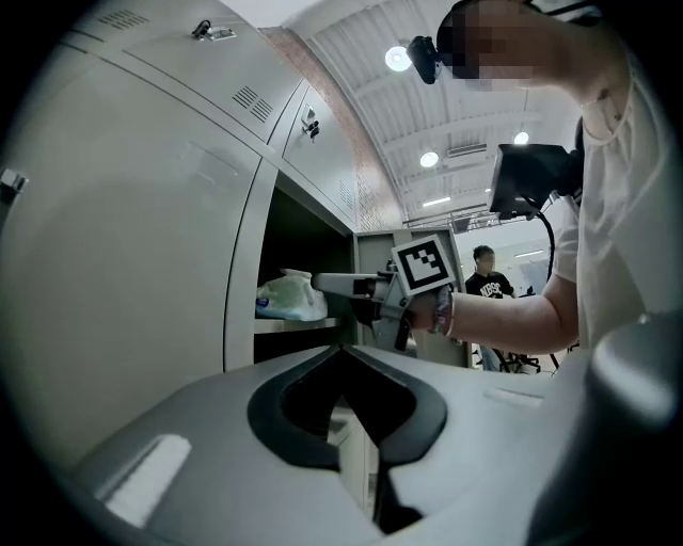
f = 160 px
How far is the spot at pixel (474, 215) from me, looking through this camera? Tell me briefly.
Looking through the camera, the spot at pixel (474, 215) is about 365.6 cm away.
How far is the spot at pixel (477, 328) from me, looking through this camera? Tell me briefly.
Looking through the camera, the spot at pixel (477, 328) is about 17.3 cm away.
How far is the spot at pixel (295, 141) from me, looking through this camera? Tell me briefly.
Looking through the camera, the spot at pixel (295, 141) is about 24.7 cm away.
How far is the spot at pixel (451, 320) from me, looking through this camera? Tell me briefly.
Looking through the camera, the spot at pixel (451, 320) is about 18.3 cm away.
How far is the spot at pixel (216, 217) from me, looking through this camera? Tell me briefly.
Looking through the camera, the spot at pixel (216, 217) is about 12.8 cm away.
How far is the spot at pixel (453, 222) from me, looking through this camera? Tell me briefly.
Looking through the camera, the spot at pixel (453, 222) is about 395.2 cm away.
